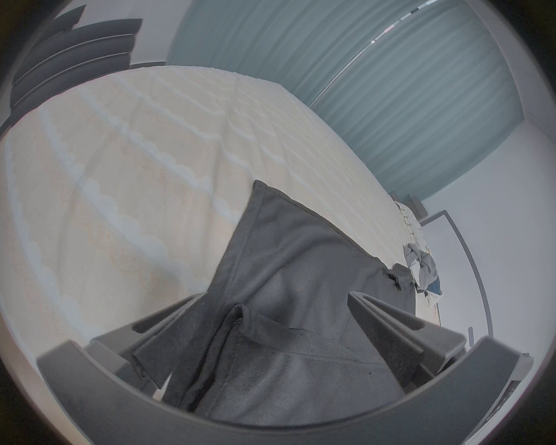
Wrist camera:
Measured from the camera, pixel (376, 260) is 0.296 m away.
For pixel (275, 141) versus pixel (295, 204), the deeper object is pixel (275, 141).
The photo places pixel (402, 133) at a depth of 1.006 m.
